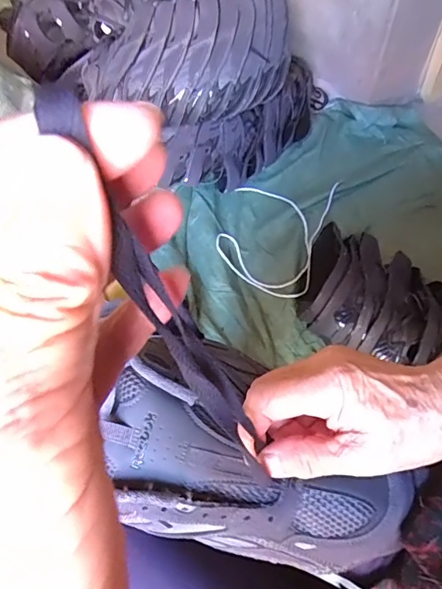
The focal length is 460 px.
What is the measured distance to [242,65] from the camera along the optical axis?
860 millimetres

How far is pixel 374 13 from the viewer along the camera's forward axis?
0.959 m

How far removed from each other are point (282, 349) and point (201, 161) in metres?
0.419

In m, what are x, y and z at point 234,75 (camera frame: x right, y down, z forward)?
(0.025, -0.407, 0.856)

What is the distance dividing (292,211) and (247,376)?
0.736m

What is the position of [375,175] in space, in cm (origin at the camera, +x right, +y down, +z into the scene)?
(36.1, -27.7, 107.4)

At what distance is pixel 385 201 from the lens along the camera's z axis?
1.049 meters

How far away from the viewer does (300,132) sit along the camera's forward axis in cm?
109.2

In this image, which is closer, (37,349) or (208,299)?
(37,349)

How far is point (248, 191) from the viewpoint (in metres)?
1.044

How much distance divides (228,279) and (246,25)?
466 mm

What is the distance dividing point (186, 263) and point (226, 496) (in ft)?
2.207

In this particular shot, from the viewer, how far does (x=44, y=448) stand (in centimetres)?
7.6

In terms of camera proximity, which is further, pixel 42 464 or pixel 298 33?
pixel 298 33

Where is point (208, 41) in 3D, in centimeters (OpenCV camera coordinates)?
(-2.1, -44.6, 81.1)

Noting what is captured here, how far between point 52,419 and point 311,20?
3.970 feet

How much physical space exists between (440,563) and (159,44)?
2.715 feet

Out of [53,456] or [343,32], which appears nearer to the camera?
[53,456]

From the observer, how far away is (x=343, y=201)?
1031 millimetres

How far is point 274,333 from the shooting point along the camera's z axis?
882 millimetres

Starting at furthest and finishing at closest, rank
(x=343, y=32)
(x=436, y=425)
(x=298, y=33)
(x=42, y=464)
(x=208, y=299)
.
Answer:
(x=298, y=33), (x=343, y=32), (x=208, y=299), (x=436, y=425), (x=42, y=464)

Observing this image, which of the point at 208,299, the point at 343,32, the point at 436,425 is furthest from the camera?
the point at 343,32

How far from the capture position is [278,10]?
2.963 feet
